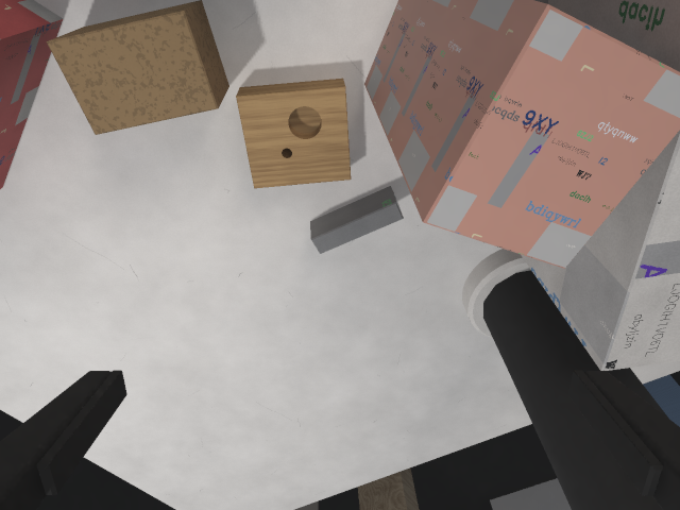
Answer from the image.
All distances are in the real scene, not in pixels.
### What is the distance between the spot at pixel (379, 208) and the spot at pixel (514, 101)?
179 mm

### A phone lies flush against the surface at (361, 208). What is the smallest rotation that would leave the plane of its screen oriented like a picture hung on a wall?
0 deg

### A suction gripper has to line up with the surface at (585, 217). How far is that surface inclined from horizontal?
0 deg

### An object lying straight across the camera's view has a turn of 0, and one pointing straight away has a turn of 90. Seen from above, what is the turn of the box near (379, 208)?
25 deg

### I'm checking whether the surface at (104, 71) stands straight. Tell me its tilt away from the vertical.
90 deg

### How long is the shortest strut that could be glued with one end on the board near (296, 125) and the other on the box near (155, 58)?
6 mm

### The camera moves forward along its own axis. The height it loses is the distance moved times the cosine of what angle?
35 deg

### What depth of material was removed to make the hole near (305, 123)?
9 mm

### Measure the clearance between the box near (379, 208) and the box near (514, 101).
56 mm

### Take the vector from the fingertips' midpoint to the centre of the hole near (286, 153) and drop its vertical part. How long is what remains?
36 mm

